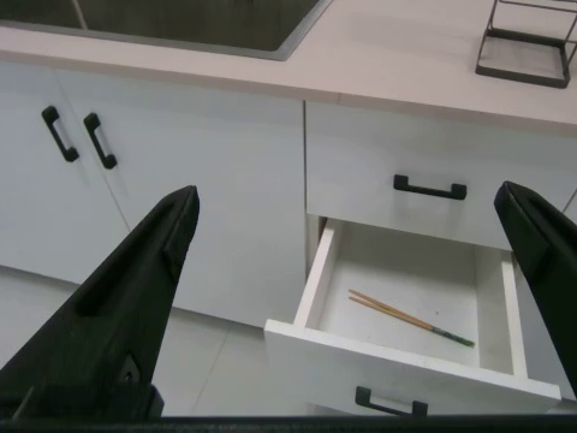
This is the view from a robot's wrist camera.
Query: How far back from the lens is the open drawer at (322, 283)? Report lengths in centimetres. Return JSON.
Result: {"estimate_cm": 66.8}
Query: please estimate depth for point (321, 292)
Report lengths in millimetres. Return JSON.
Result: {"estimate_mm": 673}
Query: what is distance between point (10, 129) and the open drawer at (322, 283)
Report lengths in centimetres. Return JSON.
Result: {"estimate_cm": 63.1}
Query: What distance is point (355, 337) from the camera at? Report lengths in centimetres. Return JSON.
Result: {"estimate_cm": 68.5}
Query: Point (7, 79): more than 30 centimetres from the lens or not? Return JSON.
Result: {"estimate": true}
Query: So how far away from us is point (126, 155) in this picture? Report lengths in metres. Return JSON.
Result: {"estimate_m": 0.702}
